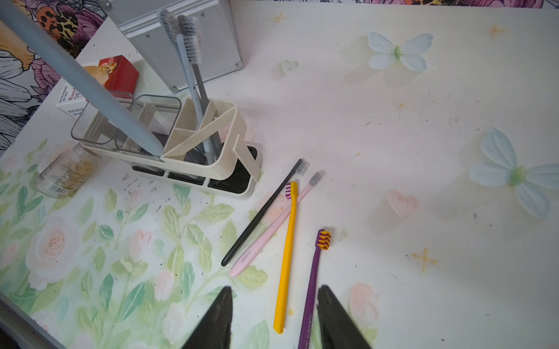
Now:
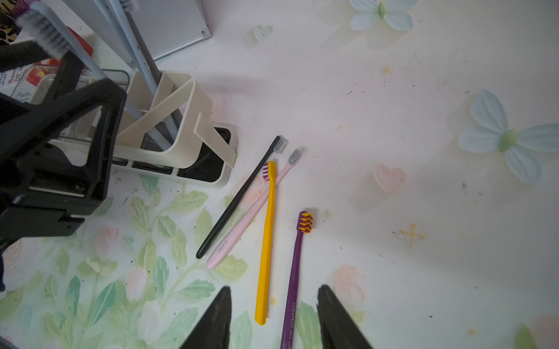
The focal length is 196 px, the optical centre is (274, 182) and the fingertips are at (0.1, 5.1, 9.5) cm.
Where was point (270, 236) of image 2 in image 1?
[290, 250]
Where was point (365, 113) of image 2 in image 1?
[381, 143]
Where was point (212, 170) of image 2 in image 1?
[236, 183]
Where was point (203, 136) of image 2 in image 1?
[239, 154]
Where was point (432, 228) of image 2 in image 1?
[444, 254]
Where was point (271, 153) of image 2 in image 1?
[293, 174]
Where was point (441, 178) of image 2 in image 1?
[453, 207]
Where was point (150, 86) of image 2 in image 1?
[197, 111]
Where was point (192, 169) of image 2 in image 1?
[222, 182]
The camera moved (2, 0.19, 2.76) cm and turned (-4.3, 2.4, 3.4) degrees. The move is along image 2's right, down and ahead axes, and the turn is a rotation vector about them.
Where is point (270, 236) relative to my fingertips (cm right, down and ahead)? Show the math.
Same point in image 1: (290, 250)
Lens distortion: small
With the camera's turn undone = (290, 250) rotated by (4.3, -2.4, -3.4) degrees = (285, 233)
Parallax in x = 285 - 270 = 15 px
Pixels from centre = 285 - 274 = 11 px
Depth = (focal length × move right - pixels from centre × move ahead) / parallax = (196 × 2 - 11 × 2.76) / 15 = (392 - 30.36) / 15 = 361.64 / 15 = 24.1 cm
Right of the camera ≈ -0.5 cm
Down from the camera ≈ 6.2 cm
Offset = (right, down, depth) - fingertips = (-0.5, 6.2, 24.1) - (0.1, 5.1, 9.5) = (-0.6, 1.1, 14.6) cm
Between the fingers? no
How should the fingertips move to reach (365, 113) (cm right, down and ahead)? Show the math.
Same point in image 1: (381, 143)
Lens distortion: small
With the camera's turn undone = (381, 143) rotated by (4.3, -2.4, -3.4) degrees = (370, 122)
Parallax in y = 122 - 113 = 9 px, too small to triangulate
Depth by eye ≈ 27.1 cm
Right of the camera ≈ 12.6 cm
Down from the camera ≈ -8.8 cm
Offset = (right, down, depth) - fingertips = (12.6, -8.8, 27.1) - (0.1, 5.1, 9.5) = (12.5, -13.9, 17.6) cm
Between the fingers? no
